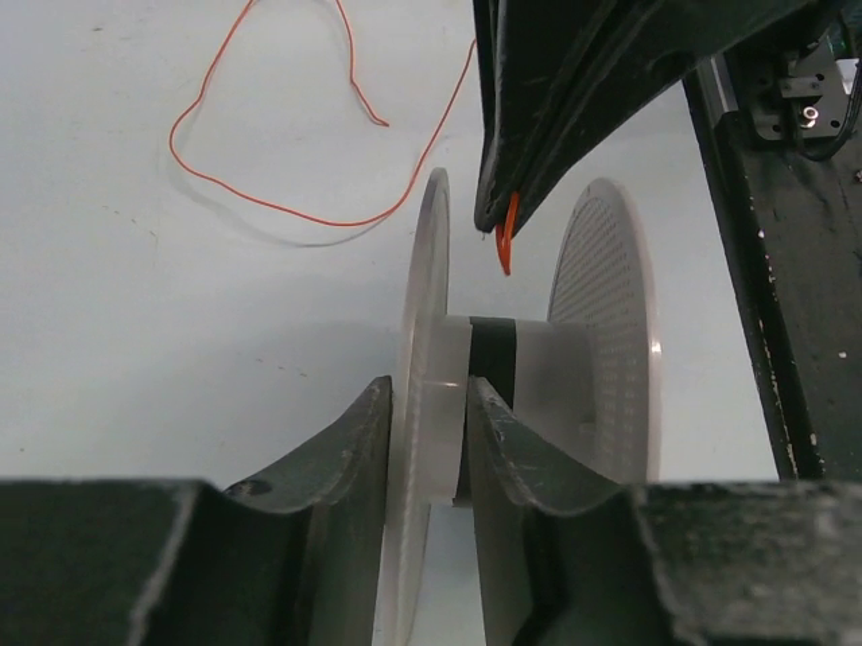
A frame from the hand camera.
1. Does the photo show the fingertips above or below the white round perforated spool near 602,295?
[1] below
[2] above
1
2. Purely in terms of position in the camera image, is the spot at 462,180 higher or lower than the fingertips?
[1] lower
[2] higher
2
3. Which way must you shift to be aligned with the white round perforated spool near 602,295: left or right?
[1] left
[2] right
2
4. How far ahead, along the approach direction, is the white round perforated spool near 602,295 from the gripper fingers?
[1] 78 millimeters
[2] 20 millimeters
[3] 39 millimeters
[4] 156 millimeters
3
